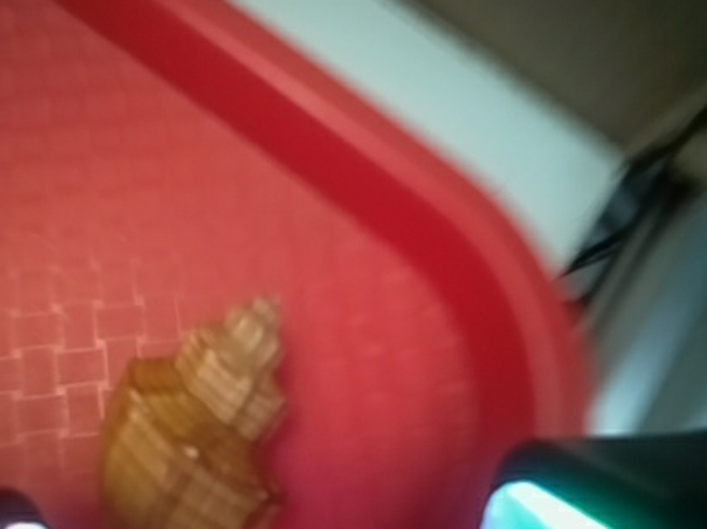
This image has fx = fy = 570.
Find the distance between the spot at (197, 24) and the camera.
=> Its depth is about 4.6 in.
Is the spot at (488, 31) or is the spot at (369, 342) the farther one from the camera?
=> Looks like the spot at (488, 31).
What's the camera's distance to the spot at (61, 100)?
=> The spot at (61, 100) sits about 4.7 in away.
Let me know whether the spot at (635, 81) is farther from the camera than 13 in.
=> no
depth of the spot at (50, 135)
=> Close to 4.6 in.
